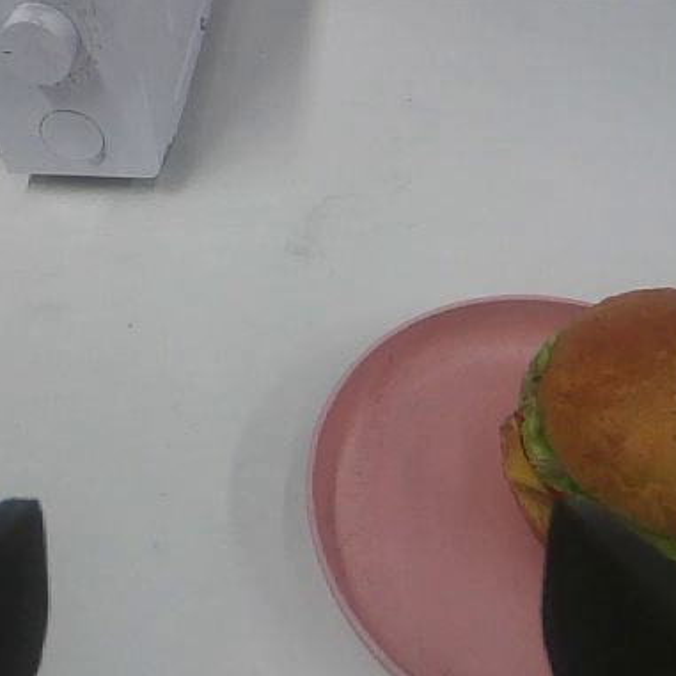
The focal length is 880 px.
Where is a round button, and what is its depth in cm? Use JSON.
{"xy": [71, 133], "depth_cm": 50.1}
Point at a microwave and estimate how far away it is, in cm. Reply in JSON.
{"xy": [47, 45], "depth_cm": 44.0}
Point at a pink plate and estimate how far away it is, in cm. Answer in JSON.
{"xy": [430, 554], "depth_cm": 37.1}
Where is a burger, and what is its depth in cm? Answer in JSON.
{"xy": [675, 412], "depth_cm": 29.0}
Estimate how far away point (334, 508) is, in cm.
38.3
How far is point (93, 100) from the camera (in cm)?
48.3
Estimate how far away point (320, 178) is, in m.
0.54
